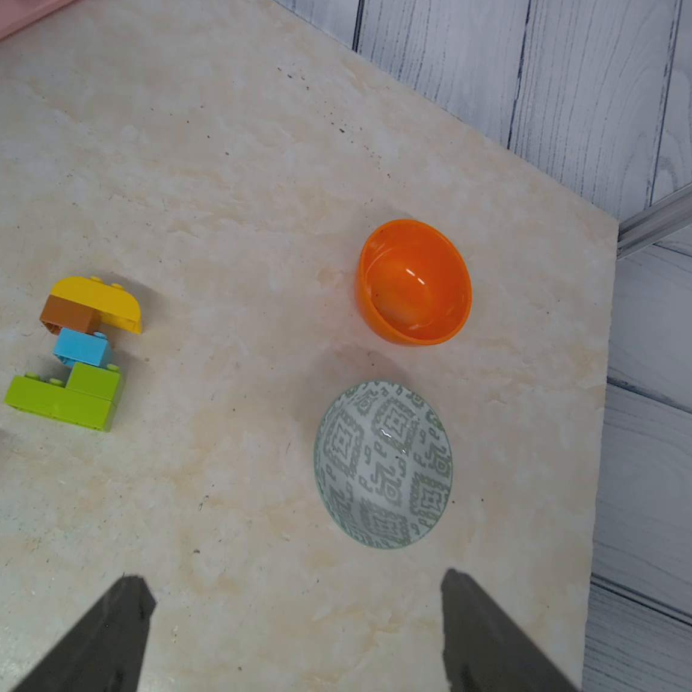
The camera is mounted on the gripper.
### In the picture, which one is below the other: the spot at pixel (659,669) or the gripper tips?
the spot at pixel (659,669)

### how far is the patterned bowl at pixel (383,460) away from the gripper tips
264 mm

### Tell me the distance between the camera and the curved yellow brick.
300 mm

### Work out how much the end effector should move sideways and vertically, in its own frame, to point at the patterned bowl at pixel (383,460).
71 mm to the right / 143 mm down

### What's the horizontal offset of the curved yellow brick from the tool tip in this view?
135 mm to the left

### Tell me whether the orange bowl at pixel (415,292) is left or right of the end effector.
right

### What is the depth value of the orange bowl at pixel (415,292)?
385 mm

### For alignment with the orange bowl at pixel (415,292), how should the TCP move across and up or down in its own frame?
109 mm to the right / 36 mm down

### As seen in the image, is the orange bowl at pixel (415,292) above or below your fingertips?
above

